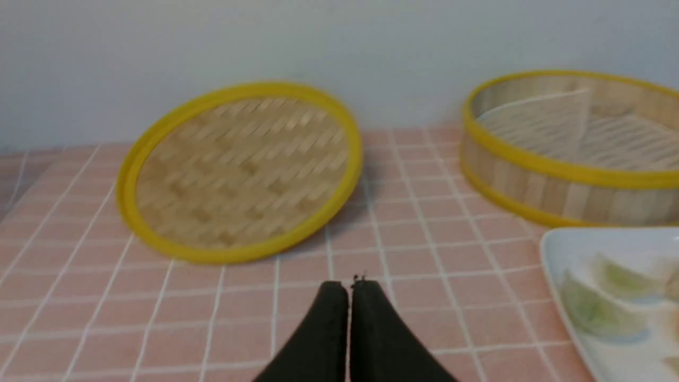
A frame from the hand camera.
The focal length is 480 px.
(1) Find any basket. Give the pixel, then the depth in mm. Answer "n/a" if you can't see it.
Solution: (563,193), 436 mm
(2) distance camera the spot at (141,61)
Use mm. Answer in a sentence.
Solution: It's about 556 mm away.
